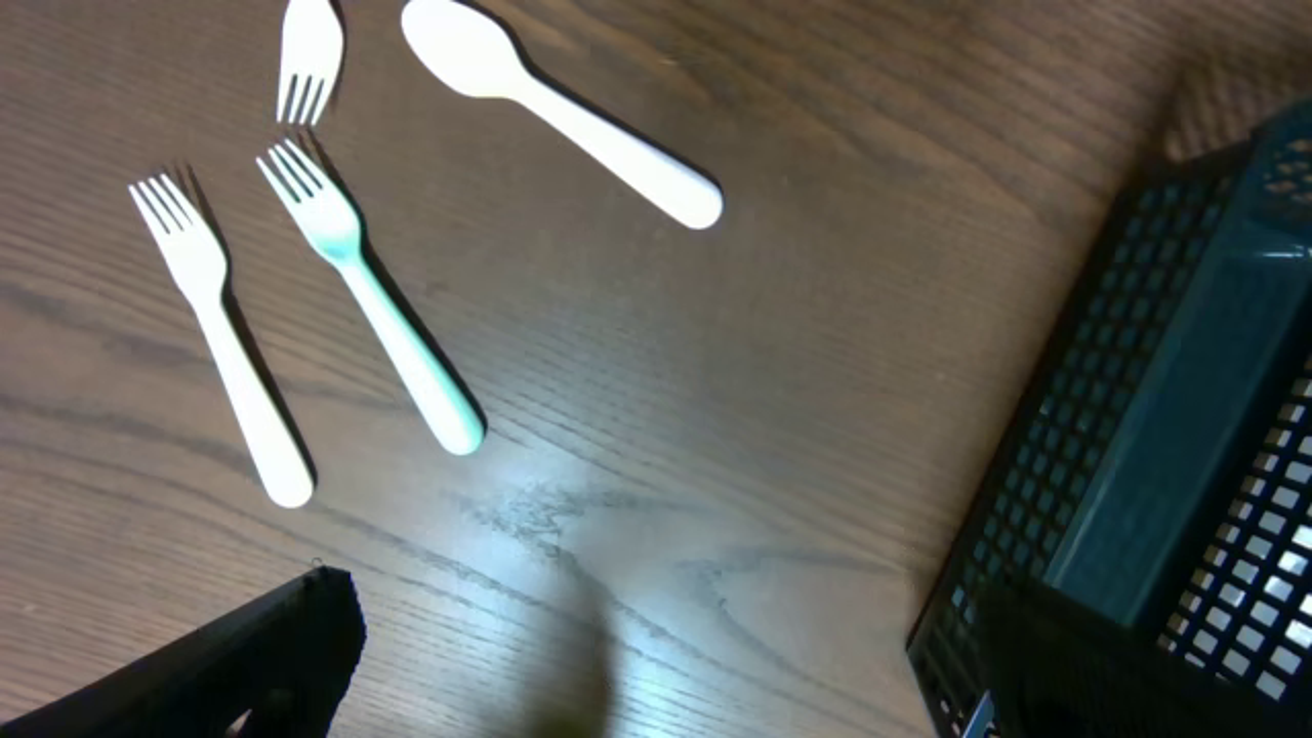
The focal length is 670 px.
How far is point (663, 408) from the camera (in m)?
0.322
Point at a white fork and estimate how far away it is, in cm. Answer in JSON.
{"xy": [179, 228], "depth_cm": 30.5}
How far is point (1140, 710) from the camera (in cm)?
6.5
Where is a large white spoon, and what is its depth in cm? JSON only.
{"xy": [462, 44], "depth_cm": 29.2}
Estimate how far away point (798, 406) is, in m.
0.322
